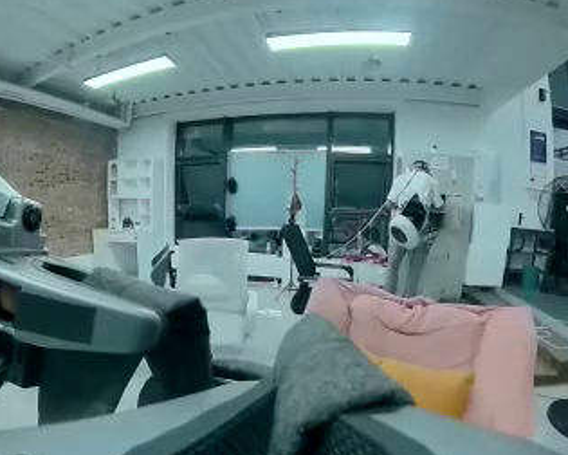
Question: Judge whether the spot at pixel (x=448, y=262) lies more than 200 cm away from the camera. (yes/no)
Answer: yes

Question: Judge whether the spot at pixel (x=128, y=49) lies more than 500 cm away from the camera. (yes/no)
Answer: no

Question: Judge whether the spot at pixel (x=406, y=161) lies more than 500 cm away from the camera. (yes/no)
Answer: no

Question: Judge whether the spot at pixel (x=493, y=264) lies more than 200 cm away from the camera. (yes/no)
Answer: yes

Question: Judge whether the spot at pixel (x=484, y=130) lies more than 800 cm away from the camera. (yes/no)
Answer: no

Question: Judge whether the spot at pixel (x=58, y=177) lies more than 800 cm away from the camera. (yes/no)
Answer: no

